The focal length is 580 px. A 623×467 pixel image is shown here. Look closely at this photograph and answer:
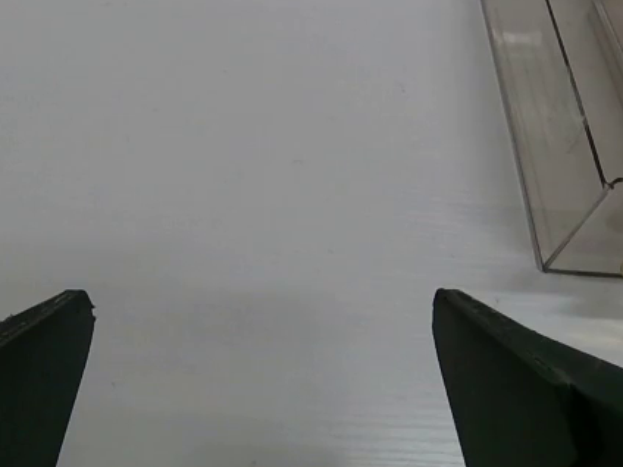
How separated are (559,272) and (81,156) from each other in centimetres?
23.5

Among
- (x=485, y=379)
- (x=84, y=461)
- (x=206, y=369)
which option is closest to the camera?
(x=485, y=379)

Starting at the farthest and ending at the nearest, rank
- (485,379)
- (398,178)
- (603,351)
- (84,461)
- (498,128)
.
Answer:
(498,128)
(398,178)
(603,351)
(84,461)
(485,379)

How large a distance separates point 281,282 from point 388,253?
0.169 feet

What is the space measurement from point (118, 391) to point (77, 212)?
9.1 centimetres

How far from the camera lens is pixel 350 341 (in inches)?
9.41

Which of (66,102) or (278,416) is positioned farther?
(66,102)

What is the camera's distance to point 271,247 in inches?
10.28

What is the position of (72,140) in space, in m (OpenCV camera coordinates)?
(-0.122, -0.048, 0.287)

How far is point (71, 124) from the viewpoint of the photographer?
29.3cm

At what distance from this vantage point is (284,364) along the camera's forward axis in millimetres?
231

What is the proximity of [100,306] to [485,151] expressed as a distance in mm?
205

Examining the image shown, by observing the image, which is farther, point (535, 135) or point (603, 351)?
point (535, 135)

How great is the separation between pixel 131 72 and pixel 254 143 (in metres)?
0.087

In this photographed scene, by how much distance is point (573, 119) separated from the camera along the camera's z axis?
252 mm

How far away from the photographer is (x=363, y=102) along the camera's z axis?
0.319m

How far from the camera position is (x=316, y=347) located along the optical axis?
236mm

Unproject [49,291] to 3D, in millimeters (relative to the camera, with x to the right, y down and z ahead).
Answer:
(-112, 25, 239)

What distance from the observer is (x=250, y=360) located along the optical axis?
0.755 feet

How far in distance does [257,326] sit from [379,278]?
0.059m

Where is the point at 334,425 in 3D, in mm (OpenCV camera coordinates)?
(8, 73, 219)

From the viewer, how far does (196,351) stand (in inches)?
9.07

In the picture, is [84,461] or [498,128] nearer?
[84,461]
